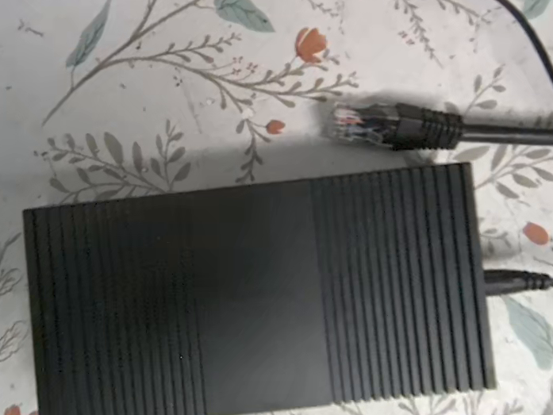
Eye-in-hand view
Input: Does hugging the left side of the frame give more or less clearance from the plug than hugging the right side?
Output: more
Input: Swinging the camera left or right: which one points it more away from the plug?
Output: left
